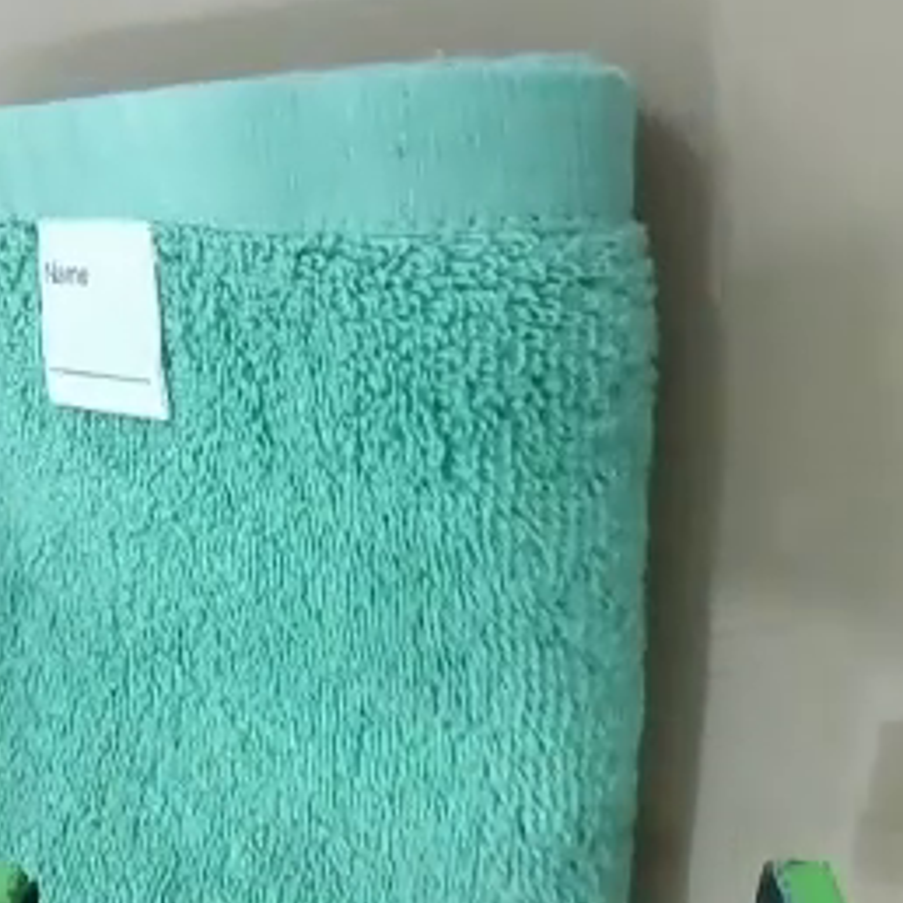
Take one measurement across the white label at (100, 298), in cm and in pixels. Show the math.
Physical size ~ 3.0 cm
Opposite edges: (96, 222), (107, 411)
Size in pixels = sqrt((107 - 96)**2 + (411 - 222)**2) = 189 px
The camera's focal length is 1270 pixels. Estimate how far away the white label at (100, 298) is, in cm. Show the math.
Distance = focal length * physical size / size in pixels = 1270 * 3.0 / 189 = 20.2 cm
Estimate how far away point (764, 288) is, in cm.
14.9
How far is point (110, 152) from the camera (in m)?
0.182
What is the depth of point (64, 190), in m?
0.192
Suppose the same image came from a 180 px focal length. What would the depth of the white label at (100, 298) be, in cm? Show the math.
Distance = focal length * physical size / size in pixels = 180 * 3.0 / 189 = 2.9 cm
